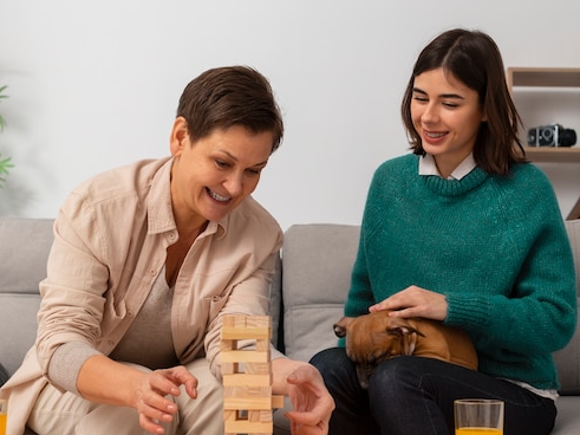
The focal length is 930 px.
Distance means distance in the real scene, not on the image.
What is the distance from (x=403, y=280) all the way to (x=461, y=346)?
0.82ft

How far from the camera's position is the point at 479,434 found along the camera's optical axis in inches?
52.9

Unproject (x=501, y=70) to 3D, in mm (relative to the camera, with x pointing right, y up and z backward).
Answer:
(494, 344, -2153)

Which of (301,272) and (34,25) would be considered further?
(34,25)

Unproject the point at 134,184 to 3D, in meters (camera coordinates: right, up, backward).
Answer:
(-0.32, 0.07, -1.92)

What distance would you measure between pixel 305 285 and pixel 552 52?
2.04 metres

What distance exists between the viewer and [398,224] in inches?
87.2

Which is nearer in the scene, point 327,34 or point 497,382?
point 497,382

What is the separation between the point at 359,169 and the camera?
4081 mm

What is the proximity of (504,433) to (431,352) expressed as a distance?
0.22 metres

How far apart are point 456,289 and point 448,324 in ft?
0.56

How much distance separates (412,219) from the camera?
7.22 feet

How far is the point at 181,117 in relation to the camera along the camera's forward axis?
5.99 feet

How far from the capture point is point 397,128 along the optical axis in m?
4.09

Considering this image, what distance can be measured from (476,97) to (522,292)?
460mm

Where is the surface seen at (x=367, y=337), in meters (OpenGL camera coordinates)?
(0.17, -0.26, -1.96)

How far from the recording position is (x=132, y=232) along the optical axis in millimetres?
1868

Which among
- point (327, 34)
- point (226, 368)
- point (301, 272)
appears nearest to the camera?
point (226, 368)

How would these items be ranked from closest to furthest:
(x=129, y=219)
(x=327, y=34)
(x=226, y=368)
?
(x=226, y=368) < (x=129, y=219) < (x=327, y=34)

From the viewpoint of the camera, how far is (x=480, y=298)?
195 centimetres

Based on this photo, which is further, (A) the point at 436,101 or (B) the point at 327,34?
(B) the point at 327,34

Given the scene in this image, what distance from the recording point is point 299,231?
283cm

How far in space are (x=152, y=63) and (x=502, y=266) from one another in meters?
2.44
